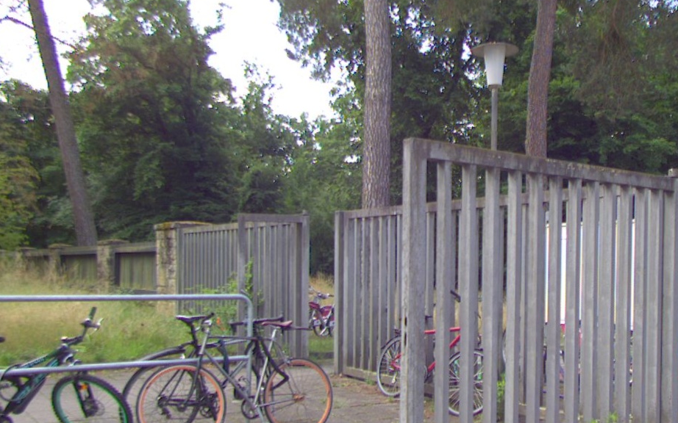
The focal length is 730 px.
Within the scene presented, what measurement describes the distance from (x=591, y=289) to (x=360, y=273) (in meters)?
4.78

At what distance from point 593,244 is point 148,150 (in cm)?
4897

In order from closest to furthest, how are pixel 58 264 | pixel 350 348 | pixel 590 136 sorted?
pixel 350 348, pixel 58 264, pixel 590 136

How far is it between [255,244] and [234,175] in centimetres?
3424

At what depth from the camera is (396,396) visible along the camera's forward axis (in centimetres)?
803

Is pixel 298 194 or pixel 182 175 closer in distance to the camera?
pixel 298 194

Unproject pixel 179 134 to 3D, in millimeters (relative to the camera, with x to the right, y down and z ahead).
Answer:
(-10718, -4998, 52525)

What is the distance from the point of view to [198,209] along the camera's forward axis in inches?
1890

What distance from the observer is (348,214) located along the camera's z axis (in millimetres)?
9627

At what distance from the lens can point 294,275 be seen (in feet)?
35.4

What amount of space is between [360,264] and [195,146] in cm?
4101

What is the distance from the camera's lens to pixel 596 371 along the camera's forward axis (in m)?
4.95

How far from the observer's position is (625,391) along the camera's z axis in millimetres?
5874

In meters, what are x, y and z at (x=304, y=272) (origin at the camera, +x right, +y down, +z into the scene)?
(-0.49, 0.87, 10.72)

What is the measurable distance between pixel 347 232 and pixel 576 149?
1195 inches

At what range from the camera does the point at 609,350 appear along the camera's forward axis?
508 cm

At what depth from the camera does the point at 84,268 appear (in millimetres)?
23415

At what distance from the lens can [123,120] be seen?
4966 cm

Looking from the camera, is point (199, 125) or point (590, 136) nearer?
point (590, 136)

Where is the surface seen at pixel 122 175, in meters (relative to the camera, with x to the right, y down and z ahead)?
(-13.63, -2.04, 49.25)

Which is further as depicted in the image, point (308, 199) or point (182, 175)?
point (182, 175)

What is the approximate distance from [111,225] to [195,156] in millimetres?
6778

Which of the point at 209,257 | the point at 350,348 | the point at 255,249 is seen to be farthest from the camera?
the point at 209,257
